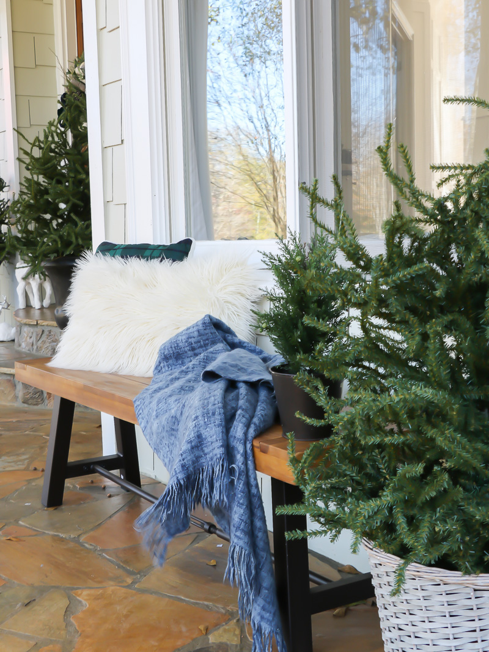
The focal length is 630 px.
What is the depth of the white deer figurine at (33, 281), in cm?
483.2
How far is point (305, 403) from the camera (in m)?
1.262
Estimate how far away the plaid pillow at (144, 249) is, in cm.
235.7
